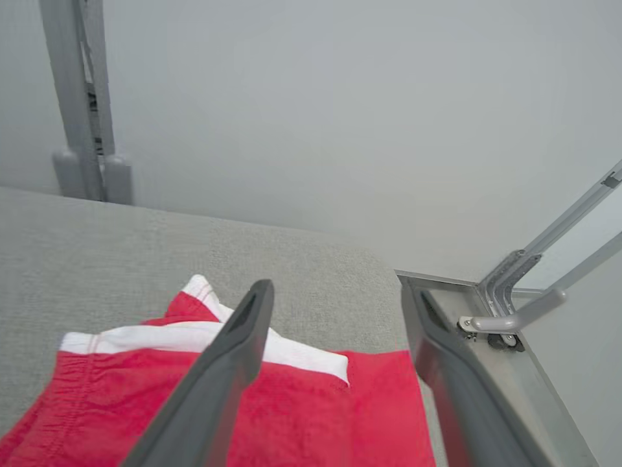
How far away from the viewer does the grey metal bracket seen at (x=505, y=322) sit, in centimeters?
81.9 centimeters.

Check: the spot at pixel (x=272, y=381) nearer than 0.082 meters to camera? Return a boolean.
False

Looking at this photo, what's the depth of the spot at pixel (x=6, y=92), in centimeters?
48.1 centimeters.

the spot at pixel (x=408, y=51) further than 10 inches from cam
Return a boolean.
True

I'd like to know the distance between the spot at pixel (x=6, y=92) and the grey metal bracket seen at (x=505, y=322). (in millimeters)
1118 millimeters.

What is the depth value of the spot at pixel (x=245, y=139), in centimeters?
57.6 centimeters.

